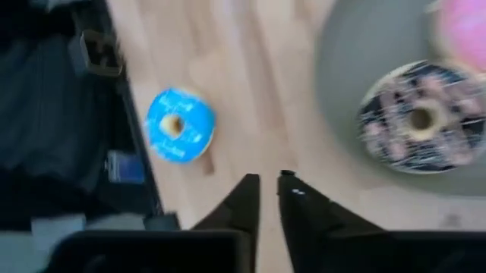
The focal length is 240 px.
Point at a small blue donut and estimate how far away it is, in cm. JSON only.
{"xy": [181, 116], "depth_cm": 25.4}
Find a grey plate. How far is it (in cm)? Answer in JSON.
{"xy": [375, 35], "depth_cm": 20.2}
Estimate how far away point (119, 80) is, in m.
0.309
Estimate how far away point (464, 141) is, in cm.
16.7
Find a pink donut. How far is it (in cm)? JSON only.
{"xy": [463, 12], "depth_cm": 16.0}
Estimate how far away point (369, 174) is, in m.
0.222
